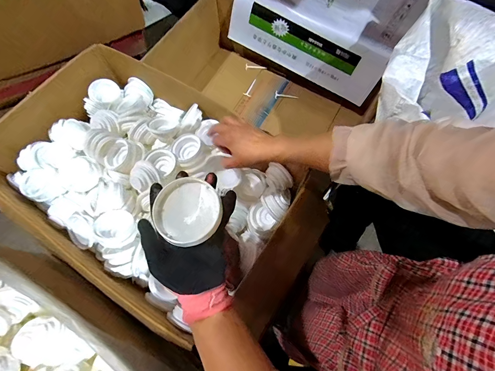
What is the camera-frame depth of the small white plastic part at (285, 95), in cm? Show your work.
Opposite edges: (274, 96), (298, 97)
Physical size parallel to the image plane ≈ 9.7 cm
Apparent size = √((298 − 274)² + (97 − 96)²) = 24 px
Focal length ≈ 260 px
Depth = focal length × physical size / apparent size = 260 × 9.7 / 24 = 105.1 cm
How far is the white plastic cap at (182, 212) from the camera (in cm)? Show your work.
Opposite edges: (150, 212), (222, 212)
Physical size parallel to the image plane ≈ 9.6 cm
Apparent size = 222 − 150 = 72 px
Depth = focal length × physical size / apparent size = 260 × 9.6 / 72 = 34.7 cm
